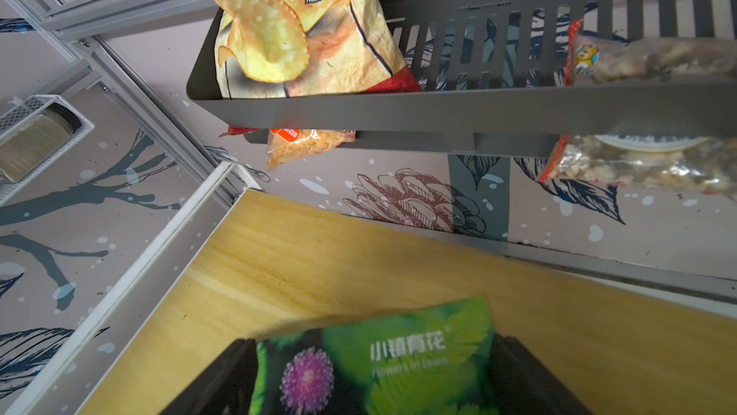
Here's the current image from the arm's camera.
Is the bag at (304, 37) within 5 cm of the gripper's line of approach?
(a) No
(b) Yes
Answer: a
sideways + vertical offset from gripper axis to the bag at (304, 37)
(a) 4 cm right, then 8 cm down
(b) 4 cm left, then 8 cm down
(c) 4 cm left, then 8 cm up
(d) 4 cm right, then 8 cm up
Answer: c
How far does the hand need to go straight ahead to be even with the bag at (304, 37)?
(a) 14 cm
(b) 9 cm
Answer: a
